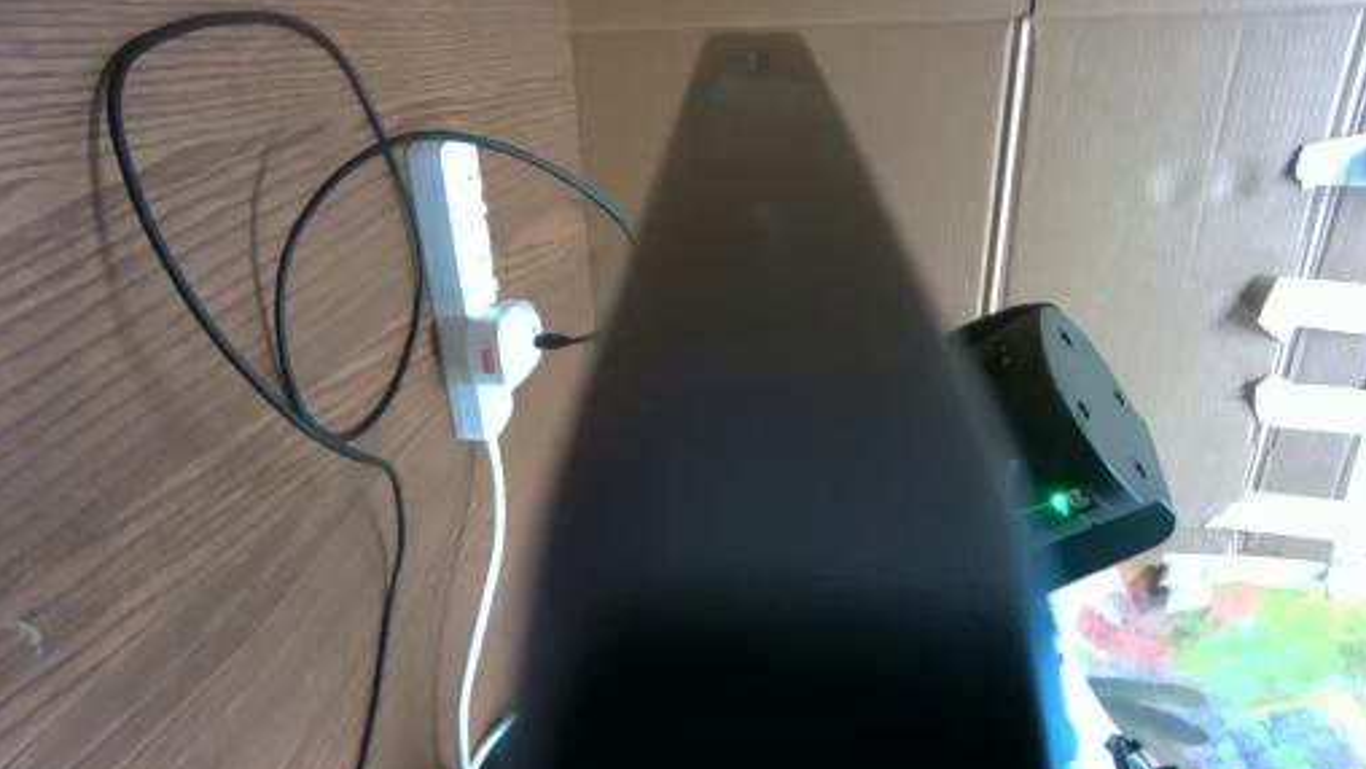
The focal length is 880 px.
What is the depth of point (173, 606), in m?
0.347
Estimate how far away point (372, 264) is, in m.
0.497
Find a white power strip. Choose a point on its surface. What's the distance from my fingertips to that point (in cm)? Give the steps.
Where the fingertips would meet: pixel (676, 738), depth ~ 9.5 cm
White power strip: pixel (488, 329), depth ~ 57.0 cm
Forward = object depth - fingertip depth = 57.0 - 9.5 = 47.5 cm
Right of the fingertips ~ -12.8 cm
Down from the fingertips ~ -9.9 cm
Distance = sqrt(forward**2 + right**2 + down**2) = sqrt(47.5**2 + (-12.8)**2 + (-9.9)**2) = 50.2 cm
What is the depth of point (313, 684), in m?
0.448
